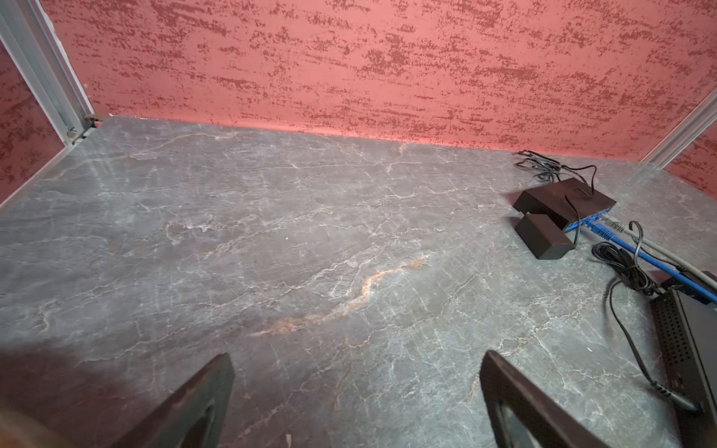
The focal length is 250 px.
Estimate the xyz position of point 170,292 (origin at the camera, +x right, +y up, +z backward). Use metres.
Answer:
(-0.144, -0.051, -0.196)

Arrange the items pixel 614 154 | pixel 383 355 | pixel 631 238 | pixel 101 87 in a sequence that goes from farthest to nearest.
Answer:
pixel 614 154 > pixel 631 238 > pixel 101 87 > pixel 383 355

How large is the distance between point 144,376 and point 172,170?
0.214 meters

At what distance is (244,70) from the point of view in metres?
0.363

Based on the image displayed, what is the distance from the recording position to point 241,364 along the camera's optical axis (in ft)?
0.562

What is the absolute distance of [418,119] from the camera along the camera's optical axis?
0.465 meters

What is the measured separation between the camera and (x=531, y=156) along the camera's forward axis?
1.641 ft

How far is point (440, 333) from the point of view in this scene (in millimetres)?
214

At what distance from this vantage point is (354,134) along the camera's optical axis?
0.463 metres

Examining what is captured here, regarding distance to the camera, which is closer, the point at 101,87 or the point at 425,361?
the point at 425,361

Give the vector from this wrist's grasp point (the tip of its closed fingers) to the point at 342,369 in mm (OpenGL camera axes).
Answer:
(-9, -47, -86)

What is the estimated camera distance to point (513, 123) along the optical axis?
0.507 meters

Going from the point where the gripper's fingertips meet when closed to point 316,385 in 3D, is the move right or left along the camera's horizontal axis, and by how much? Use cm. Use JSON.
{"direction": "left", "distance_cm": 2.6}

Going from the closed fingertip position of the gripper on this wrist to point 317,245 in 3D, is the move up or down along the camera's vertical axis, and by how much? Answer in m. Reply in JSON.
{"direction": "up", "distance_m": 0.029}

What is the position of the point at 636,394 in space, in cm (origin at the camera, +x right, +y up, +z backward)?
(23.1, -13.2, -20.7)

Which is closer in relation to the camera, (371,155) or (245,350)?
(245,350)

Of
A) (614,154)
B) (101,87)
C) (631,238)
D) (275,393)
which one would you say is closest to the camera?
(275,393)

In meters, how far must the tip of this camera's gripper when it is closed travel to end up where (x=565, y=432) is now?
0.061

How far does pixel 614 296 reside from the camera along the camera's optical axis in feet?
0.925

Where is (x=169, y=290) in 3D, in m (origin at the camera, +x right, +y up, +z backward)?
(-0.145, -0.050, -0.197)

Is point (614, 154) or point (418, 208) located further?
point (614, 154)

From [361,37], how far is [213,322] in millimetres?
380

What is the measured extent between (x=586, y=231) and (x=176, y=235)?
51.4 cm

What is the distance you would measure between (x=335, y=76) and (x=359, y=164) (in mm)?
136

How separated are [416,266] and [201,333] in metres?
0.192

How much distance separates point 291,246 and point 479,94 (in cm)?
42.2

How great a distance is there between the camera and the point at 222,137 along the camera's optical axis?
35.6cm
